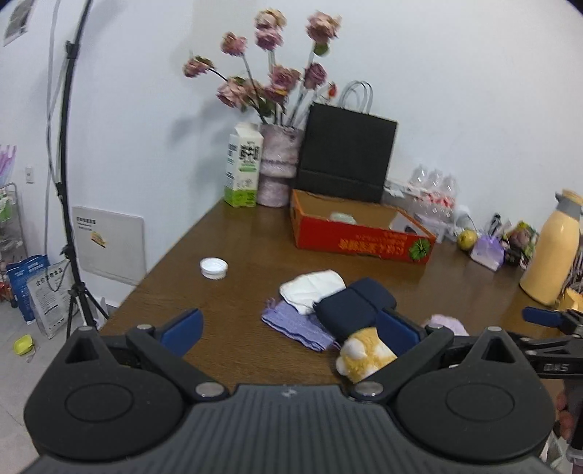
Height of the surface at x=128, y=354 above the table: 157 mm
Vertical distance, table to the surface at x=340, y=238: 37 mm
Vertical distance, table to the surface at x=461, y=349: 179 mm
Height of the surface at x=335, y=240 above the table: 31 mm
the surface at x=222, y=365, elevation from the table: 0 mm
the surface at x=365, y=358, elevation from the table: 46 mm
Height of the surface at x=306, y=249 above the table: 0 mm
